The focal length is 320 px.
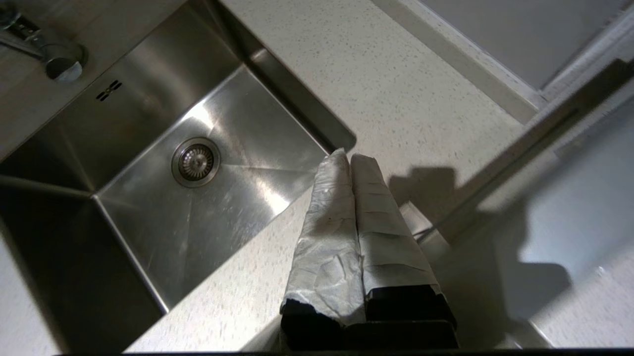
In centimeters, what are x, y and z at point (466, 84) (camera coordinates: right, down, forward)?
(19.3, -12.9, 41.4)

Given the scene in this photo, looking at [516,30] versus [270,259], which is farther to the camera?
[270,259]

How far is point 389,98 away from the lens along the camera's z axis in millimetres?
433

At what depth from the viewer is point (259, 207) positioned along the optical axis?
51.0 cm

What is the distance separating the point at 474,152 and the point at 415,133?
0.244ft

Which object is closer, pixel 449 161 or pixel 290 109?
pixel 449 161

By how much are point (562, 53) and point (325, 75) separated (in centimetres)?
27.2

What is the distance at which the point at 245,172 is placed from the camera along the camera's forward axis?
0.528m

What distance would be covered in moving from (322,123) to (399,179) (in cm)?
14.6

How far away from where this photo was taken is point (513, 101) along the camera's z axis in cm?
37.6

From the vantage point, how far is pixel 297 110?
519mm

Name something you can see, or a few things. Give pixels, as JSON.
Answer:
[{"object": "sink", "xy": [148, 163]}]

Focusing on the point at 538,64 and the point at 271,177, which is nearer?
the point at 538,64

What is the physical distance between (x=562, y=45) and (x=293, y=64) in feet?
1.047

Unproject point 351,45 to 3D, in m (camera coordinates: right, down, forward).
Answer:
(0.049, -0.198, 0.458)

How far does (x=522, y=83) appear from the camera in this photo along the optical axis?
1.186 feet

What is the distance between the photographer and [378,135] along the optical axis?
426mm

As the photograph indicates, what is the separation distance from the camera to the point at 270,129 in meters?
0.532
